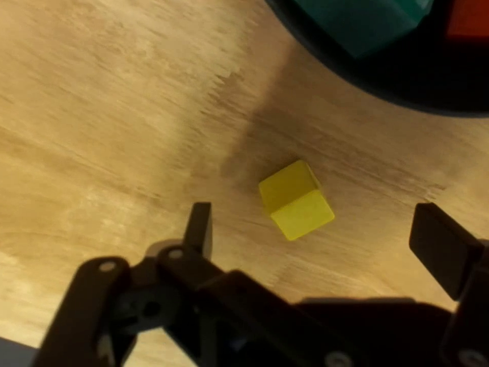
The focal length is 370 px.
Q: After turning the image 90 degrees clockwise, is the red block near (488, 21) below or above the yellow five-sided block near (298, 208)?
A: below
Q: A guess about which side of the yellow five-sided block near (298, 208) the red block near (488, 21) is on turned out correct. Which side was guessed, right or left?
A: right
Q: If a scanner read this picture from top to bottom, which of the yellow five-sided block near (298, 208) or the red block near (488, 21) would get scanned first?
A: the red block
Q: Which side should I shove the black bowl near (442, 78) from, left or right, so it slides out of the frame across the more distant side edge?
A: right
